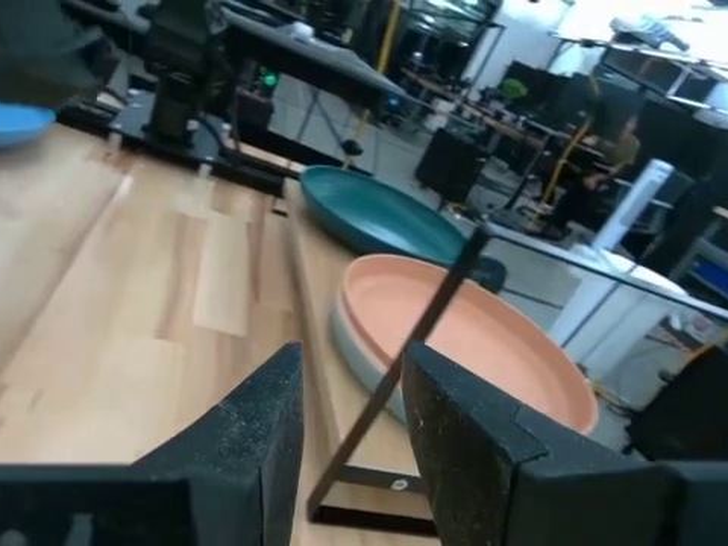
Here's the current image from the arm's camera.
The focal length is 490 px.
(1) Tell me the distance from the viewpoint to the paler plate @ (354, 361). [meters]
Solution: 0.293 m
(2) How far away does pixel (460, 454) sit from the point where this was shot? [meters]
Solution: 0.078 m
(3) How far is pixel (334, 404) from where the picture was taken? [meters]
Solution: 0.272 m
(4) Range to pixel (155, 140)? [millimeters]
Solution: 558 mm
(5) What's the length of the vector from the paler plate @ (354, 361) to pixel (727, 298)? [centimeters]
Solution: 400.8 cm
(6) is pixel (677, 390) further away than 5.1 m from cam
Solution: No
